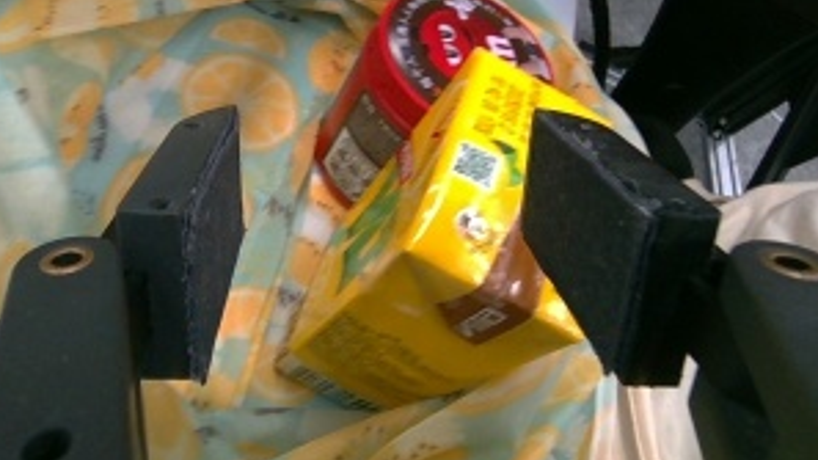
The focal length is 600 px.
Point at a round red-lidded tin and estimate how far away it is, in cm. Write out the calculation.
Position in the image: (439, 20)
Edge pixels: (320, 130), (514, 13)
Size in pixels = √((514 - 320)² + (130 - 13)²) = 227 px
Actual size ≈ 8.3 cm
Depth = focal length × actual size / size in pixels = 600 × 8.3 / 227 = 21.9 cm
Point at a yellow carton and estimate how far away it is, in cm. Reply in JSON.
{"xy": [433, 309], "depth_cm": 12.7}
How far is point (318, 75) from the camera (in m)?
0.271
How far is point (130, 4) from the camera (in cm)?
21.4
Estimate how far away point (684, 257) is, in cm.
7.1
